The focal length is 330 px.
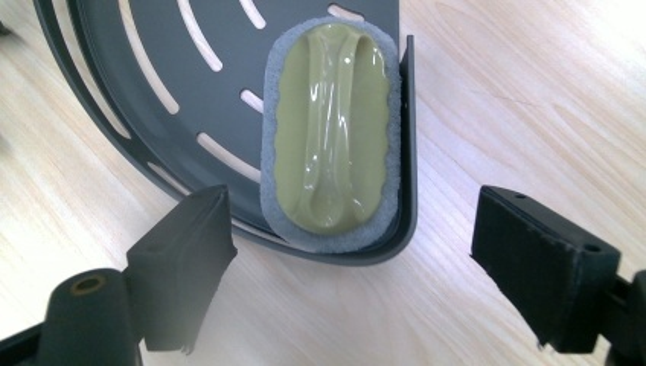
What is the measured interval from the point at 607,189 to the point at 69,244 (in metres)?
0.351

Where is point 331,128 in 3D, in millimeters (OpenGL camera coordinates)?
(5, 27, -170)

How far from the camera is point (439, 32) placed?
0.217 meters

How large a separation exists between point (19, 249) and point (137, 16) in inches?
7.01

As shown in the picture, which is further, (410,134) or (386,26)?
(386,26)

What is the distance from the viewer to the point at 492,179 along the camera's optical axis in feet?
0.688

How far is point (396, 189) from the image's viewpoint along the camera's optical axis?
186mm

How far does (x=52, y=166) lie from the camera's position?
0.224m

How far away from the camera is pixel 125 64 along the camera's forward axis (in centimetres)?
22.2

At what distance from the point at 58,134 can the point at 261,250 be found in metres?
0.161

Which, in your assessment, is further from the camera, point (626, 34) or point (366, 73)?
point (626, 34)

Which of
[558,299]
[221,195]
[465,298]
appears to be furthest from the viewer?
[465,298]

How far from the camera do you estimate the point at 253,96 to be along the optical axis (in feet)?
0.719

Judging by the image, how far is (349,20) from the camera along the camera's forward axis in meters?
0.207

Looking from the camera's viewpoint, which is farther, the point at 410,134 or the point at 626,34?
the point at 626,34

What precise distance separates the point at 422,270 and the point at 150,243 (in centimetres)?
17.7

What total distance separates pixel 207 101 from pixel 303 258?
0.121m

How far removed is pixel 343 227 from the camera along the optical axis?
17.6 centimetres

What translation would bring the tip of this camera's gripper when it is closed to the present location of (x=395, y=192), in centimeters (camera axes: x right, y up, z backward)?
(3.2, 0.1, -7.3)

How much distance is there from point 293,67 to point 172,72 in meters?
0.093

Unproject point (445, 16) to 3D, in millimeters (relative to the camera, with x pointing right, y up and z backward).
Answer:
(81, 110, -217)

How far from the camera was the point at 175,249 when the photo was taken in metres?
0.066

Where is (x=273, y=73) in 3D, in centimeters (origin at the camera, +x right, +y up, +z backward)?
(-2.9, 6.4, -19.5)

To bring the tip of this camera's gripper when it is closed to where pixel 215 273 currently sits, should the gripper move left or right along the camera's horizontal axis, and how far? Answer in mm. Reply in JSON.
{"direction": "left", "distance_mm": 36}

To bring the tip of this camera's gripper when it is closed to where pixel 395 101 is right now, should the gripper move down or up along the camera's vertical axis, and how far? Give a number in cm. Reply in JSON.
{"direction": "up", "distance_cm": 5.2}

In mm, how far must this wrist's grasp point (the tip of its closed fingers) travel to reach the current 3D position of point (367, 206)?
67

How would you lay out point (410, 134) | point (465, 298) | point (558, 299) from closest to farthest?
point (558, 299), point (410, 134), point (465, 298)
